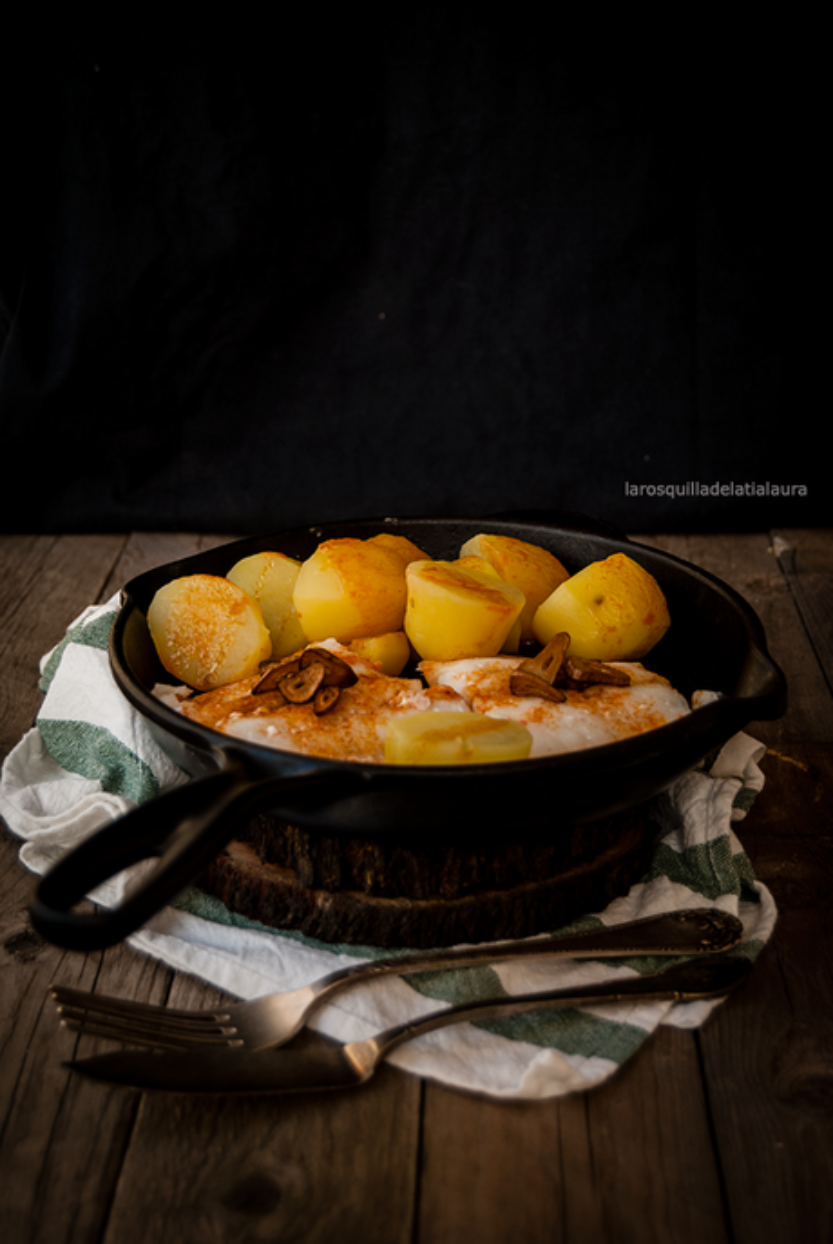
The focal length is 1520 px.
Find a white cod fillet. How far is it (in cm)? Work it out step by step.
Position in the image: (301, 719)
Edge pixels: (160, 698), (464, 705)
Span in the image = √((464 - 160)² + (705 - 698)²) = 304 px
Physical span ≈ 9.9 cm
Distance from the camera = focal length × physical span / span in the image = 1520 × 9.9 / 304 = 49.5 cm
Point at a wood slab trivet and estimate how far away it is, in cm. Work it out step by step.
Position in the image: (435, 909)
Edge pixels: (203, 888), (645, 870)
Span in the image = √((645 - 203)² + (888 - 870)²) = 442 px
Physical span ≈ 14.8 cm
Distance from the camera = focal length × physical span / span in the image = 1520 × 14.8 / 442 = 50.9 cm
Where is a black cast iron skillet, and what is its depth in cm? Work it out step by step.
Position in the image: (406, 790)
Edge pixels: (42, 882), (765, 643)
Span in the image = √((765 - 42)² + (882 - 643)²) = 761 px
Physical span ≈ 23.1 cm
Distance from the camera = focal length × physical span / span in the image = 1520 × 23.1 / 761 = 46.1 cm
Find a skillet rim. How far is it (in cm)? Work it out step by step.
Position in the image: (576, 759)
Edge pixels: (109, 650), (783, 678)
Span in the image = √((783 - 109)² + (678 - 650)²) = 675 px
Physical span ≈ 20.9 cm
Distance from the camera = focal length × physical span / span in the image = 1520 × 20.9 / 675 = 47.1 cm
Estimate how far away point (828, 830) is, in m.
0.577
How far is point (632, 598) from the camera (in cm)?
56.0
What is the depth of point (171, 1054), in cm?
45.0
